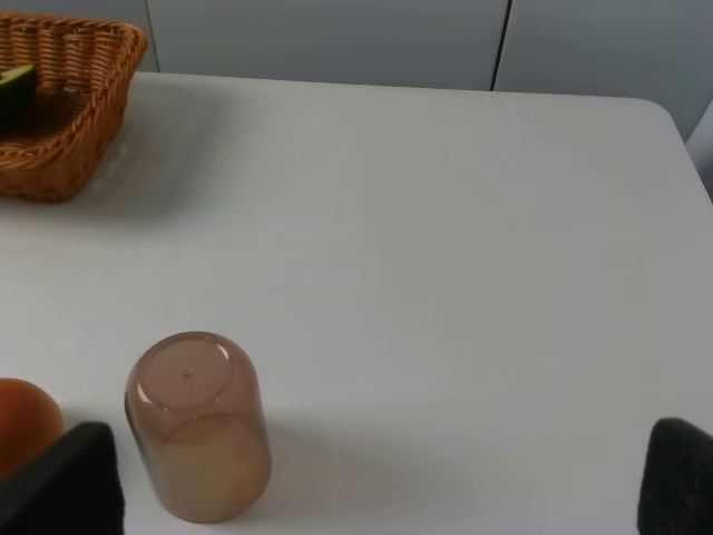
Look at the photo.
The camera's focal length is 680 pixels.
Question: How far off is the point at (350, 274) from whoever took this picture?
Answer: The depth is 19.7in.

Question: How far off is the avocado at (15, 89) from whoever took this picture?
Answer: The depth is 21.9in.

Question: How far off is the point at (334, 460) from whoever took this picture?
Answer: The depth is 15.6in.

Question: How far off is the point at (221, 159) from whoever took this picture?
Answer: The depth is 23.1in.

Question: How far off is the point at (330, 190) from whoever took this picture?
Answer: The depth is 22.3in.

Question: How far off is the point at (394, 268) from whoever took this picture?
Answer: The depth is 20.0in.

